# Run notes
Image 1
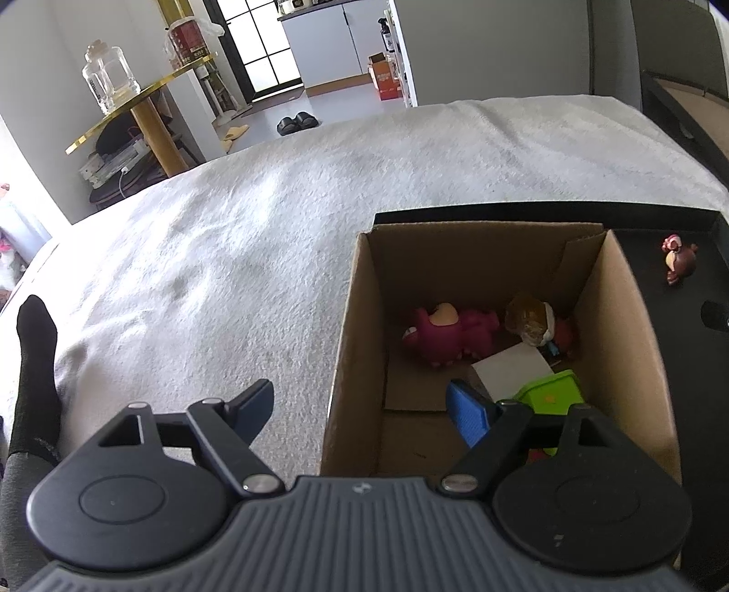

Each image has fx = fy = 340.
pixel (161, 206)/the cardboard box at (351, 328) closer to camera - The cardboard box at (351, 328)
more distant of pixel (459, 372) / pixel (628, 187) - Pixel (628, 187)
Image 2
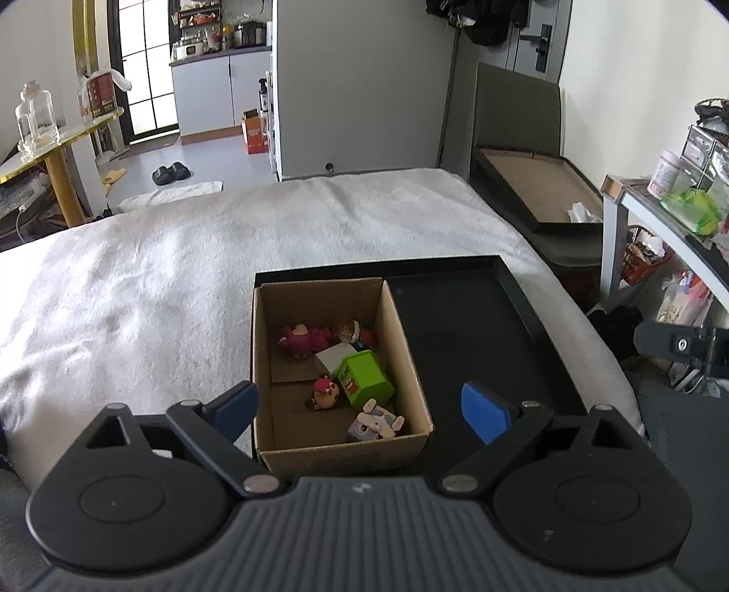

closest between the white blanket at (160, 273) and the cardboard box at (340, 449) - The cardboard box
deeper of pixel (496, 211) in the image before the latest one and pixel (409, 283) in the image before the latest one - Pixel (496, 211) in the image before the latest one
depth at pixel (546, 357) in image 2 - 17.1 inches
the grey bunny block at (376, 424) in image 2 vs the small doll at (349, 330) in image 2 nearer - The grey bunny block
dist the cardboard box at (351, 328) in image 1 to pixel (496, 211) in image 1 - 8.2 inches
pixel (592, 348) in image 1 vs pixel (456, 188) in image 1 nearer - Pixel (592, 348) in image 1
